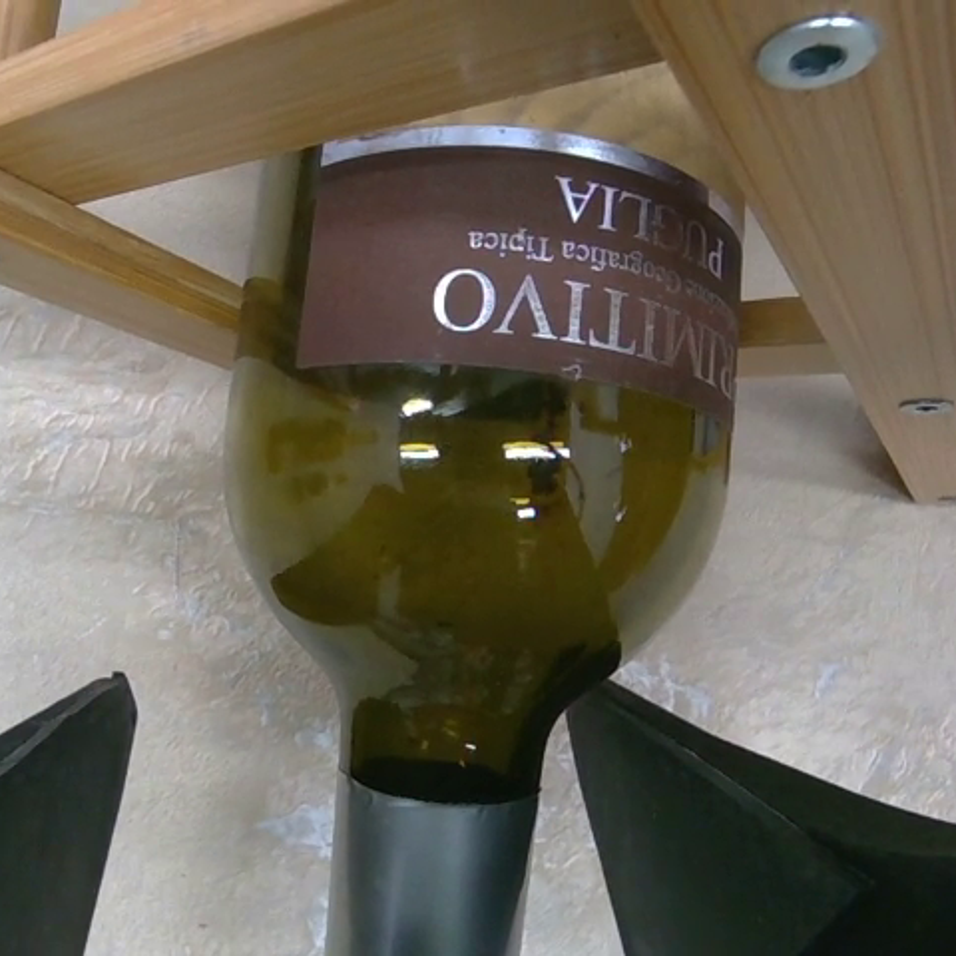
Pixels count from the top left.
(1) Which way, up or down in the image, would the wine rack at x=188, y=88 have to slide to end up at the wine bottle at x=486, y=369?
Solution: down
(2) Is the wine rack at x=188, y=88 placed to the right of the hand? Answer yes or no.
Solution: No
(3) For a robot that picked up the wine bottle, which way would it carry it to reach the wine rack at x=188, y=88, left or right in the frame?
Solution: left
